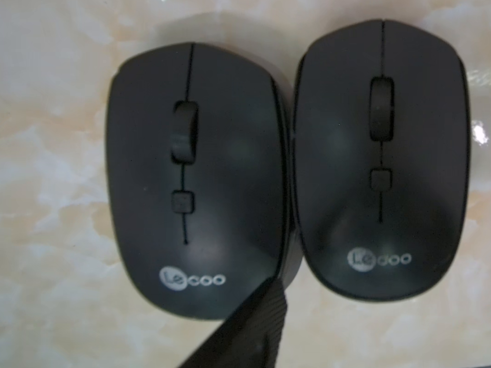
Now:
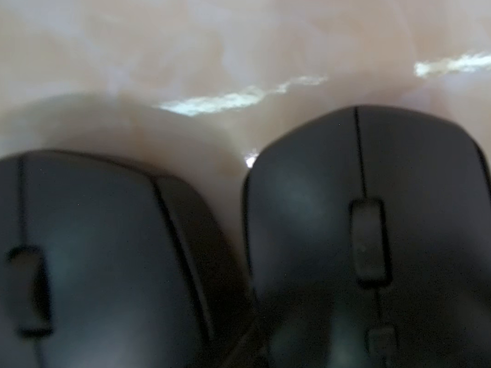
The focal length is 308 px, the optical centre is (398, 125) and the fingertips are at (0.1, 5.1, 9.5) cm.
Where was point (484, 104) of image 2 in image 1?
[473, 31]
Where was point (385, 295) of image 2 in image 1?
[387, 148]
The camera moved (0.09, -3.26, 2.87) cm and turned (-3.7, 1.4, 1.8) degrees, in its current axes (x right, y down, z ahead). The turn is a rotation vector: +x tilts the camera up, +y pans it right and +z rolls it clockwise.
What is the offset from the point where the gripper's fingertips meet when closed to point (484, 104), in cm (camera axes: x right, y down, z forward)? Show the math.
Same point in image 1: (473, 31)
Lens distortion: small, but non-square pixels can throw off triangulation
Depth by eye ≈ 7.5 cm
Right of the camera = (x − centre x) × depth ÷ focal length = (484 − 398) × 7.5 ÷ 308 = 2.1 cm
Down from the camera = (y − centre y) × depth ÷ focal length = (104 − 125) × 7.5 ÷ 308 = -0.5 cm
From the fingertips = (right, down, depth) − fingertips = (2.1, -0.5, 7.5) − (0.1, 5.1, 9.5) = (2.0, -5.6, -2.0) cm
Between the fingers? no
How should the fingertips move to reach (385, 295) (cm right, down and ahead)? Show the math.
Same point in image 1: (387, 148)
Lens distortion: small
With the camera's turn undone = (387, 148) rotated by (3.7, -1.4, -1.8) degrees = (380, 129)
Shift in y = 129 − 295 = -166 px
Pixels from centre = 129 − 125 = 4 px
Depth = (focal length × move down − pixels from centre × move ahead) ÷ shift = (308 × (-3.26) − 4 × 2.87) ÷ (-166) = (-1004.08 − 11.48) ÷ (-166) = -1015.56 ÷ (-166) = 6.1 cm
Right of the camera ≈ -0.3 cm
Down from the camera ≈ 3.1 cm
From the fingertips = (right, down, depth) − fingertips = (-0.3, 3.1, 6.1) − (0.1, 5.1, 9.5) = (-0.4, -2.0, -3.4) cm
Between the fingers? no
